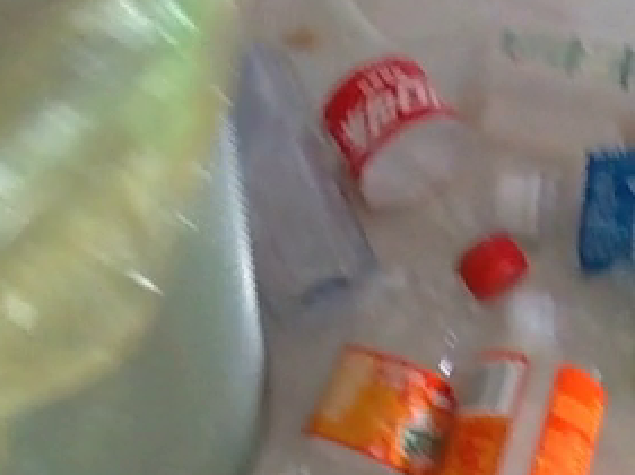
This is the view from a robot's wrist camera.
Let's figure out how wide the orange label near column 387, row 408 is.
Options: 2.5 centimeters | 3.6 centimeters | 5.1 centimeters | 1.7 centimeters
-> 5.1 centimeters
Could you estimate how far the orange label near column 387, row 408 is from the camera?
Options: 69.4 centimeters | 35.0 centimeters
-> 35.0 centimeters
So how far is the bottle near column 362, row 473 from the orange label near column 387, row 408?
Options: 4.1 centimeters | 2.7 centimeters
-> 2.7 centimeters
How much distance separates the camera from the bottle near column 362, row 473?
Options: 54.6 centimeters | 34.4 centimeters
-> 34.4 centimeters
